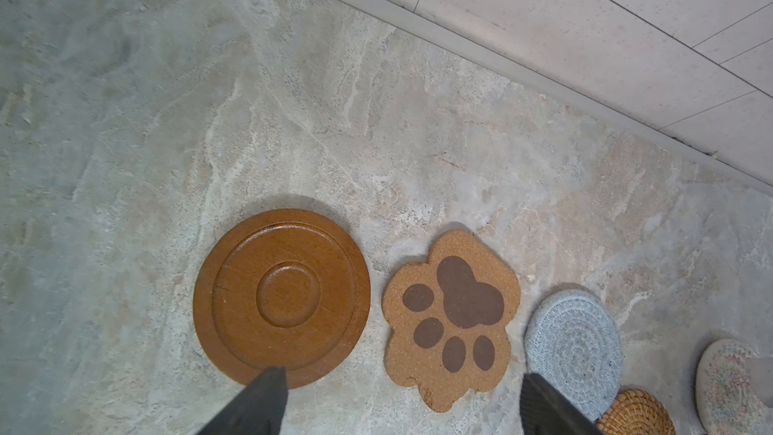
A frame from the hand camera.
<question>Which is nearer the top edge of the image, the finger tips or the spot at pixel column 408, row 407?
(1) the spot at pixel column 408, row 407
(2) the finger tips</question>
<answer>2</answer>
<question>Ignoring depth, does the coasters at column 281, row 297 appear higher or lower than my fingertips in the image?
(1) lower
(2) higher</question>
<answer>2</answer>
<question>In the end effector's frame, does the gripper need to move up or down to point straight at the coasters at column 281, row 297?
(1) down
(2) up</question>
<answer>1</answer>
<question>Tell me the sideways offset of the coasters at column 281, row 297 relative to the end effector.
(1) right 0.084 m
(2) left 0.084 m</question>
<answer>2</answer>
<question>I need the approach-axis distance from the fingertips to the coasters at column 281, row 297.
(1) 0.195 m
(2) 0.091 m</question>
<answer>2</answer>
